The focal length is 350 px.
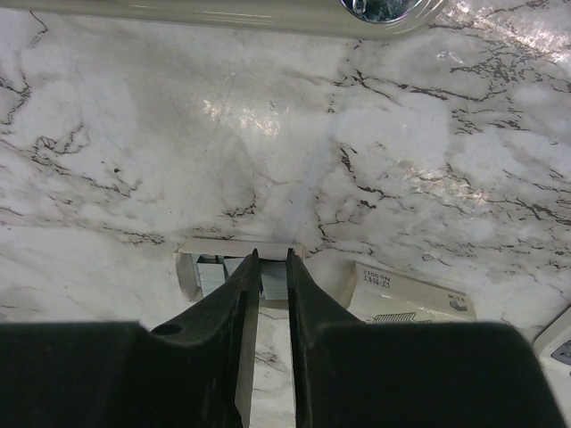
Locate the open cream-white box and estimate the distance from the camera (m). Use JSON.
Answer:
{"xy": [234, 243], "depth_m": 0.162}

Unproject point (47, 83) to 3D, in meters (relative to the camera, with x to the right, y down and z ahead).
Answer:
(-0.096, -0.053, 0.138)

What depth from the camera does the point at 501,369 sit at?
31 millimetres

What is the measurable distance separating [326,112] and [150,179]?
0.268ft

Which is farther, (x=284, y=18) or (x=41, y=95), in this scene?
(x=41, y=95)

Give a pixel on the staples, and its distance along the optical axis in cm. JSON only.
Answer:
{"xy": [212, 272], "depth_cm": 16.4}

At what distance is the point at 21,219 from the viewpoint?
177 mm

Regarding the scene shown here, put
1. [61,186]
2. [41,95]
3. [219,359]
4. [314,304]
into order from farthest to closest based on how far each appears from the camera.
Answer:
1. [61,186]
2. [41,95]
3. [314,304]
4. [219,359]

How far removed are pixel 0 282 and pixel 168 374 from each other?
0.224 m

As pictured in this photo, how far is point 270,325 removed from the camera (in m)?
0.189

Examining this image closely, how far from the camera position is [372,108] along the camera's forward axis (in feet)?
0.407

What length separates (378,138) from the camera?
0.129 meters

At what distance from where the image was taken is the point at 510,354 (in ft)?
0.105

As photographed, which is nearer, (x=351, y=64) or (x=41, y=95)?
(x=351, y=64)

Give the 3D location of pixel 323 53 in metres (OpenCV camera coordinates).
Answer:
(0.012, -0.055, 0.117)

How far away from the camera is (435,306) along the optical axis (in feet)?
0.483

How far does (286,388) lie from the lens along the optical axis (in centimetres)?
21.6

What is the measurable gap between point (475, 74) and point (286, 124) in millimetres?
66

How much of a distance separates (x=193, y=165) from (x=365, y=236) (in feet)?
0.260
